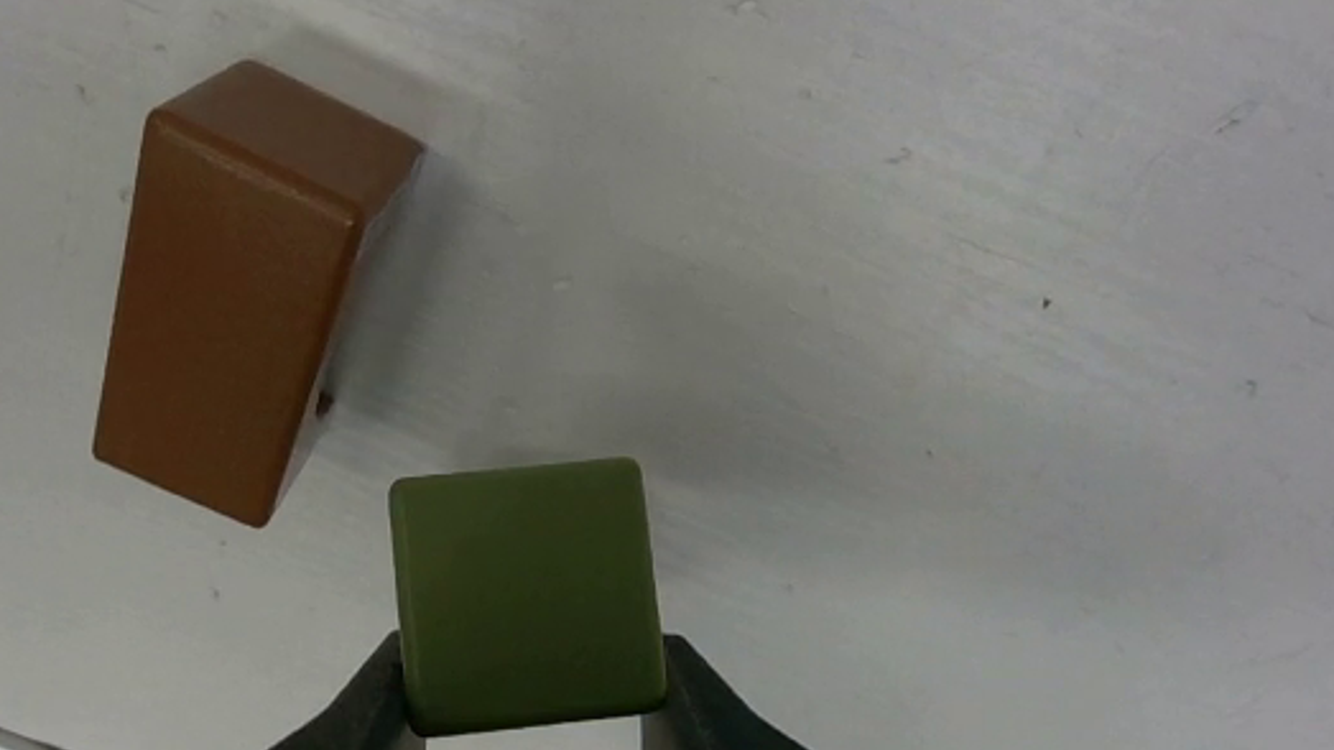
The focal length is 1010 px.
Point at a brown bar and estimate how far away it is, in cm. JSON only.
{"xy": [263, 177], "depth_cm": 12.6}
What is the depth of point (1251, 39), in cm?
12.4
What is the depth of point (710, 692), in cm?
11.4
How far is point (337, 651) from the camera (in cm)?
21.8
